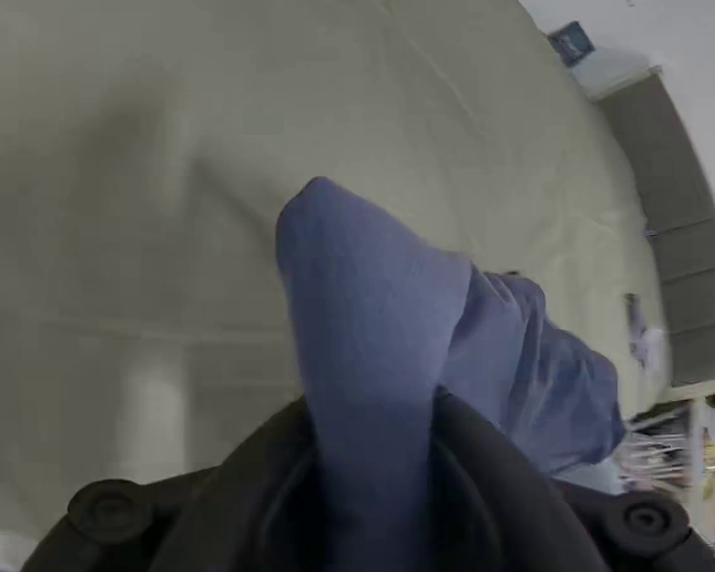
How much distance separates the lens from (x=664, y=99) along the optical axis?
34.57 inches

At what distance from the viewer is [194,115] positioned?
148 mm

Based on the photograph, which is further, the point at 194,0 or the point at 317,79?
the point at 317,79

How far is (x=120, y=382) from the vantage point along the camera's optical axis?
0.116 meters

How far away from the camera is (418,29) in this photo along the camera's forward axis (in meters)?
0.297

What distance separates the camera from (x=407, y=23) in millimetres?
285

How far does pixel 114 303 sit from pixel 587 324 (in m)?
0.554

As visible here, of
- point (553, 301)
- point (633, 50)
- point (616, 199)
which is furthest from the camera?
point (633, 50)

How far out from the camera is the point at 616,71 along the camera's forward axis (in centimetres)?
102.2

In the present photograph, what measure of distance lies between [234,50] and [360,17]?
0.447 feet

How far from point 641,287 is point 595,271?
0.406m

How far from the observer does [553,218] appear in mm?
430

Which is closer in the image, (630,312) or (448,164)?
(448,164)

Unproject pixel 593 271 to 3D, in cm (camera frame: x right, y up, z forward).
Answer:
(39.5, 0.9, 52.6)

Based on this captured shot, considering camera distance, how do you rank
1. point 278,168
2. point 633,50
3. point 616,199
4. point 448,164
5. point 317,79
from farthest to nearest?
point 633,50 → point 616,199 → point 448,164 → point 317,79 → point 278,168

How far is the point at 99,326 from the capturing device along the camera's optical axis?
0.376 feet

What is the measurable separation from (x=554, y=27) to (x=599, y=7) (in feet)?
0.603

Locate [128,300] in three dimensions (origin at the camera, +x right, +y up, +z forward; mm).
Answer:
(-87, -9, 123)

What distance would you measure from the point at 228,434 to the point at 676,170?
4.511 ft

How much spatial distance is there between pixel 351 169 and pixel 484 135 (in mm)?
207

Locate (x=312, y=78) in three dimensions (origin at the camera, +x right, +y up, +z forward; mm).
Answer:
(-30, 127, 199)

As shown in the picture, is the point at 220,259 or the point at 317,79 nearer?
the point at 220,259

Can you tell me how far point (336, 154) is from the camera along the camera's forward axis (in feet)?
0.667
